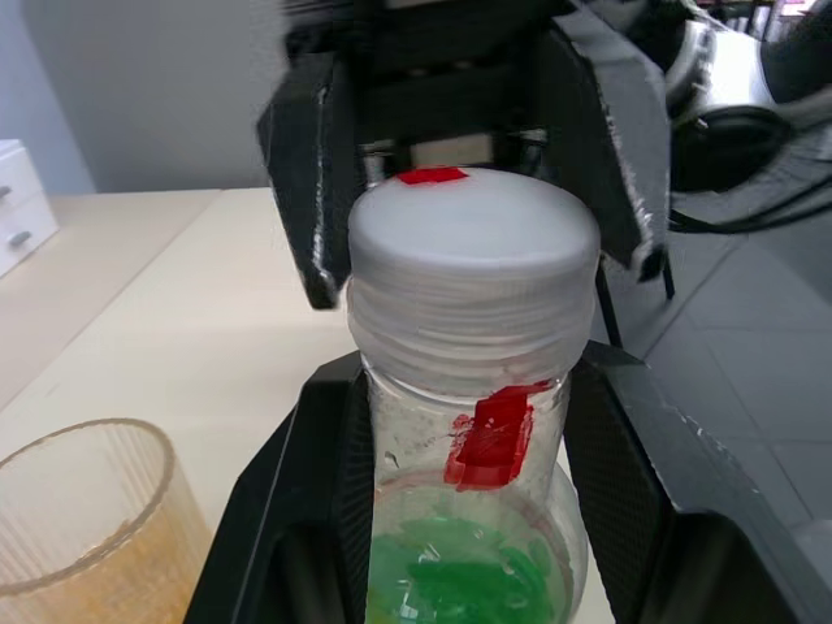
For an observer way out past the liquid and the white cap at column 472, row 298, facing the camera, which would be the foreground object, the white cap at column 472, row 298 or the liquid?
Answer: the liquid
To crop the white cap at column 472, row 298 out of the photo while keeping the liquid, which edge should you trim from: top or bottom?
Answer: top
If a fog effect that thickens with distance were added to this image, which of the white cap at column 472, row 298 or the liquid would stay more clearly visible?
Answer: the white cap
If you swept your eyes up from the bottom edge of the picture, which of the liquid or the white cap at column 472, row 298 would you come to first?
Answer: the liquid
